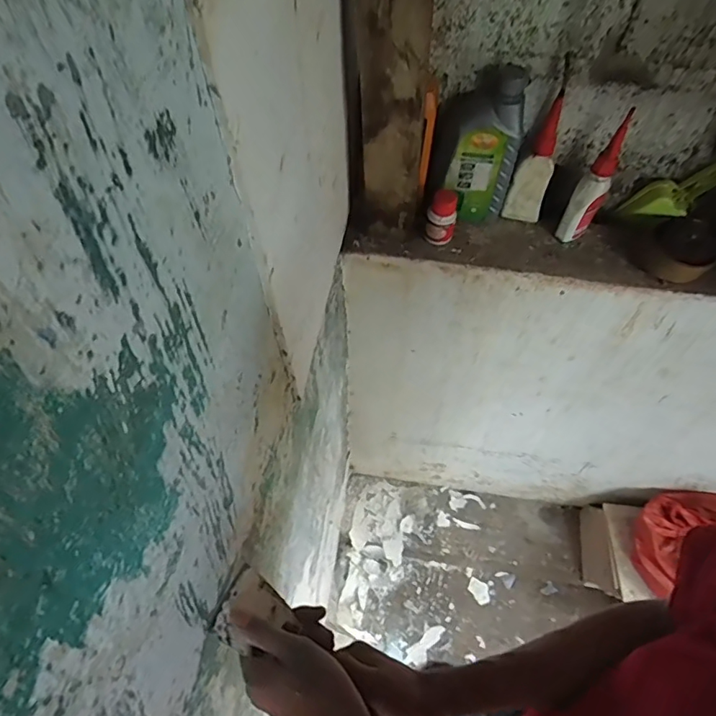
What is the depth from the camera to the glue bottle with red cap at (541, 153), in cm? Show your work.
Edges: (563, 88), (518, 221)
Real size across the view ≈ 19.5 cm
Apparent size = sqrt((563 - 518)^2 + (221 - 88)^2) = 140 px
Focal length ≈ 500 px
Depth = focal length * real size / apparent size = 500 * 19.5 / 140 = 69.6 cm
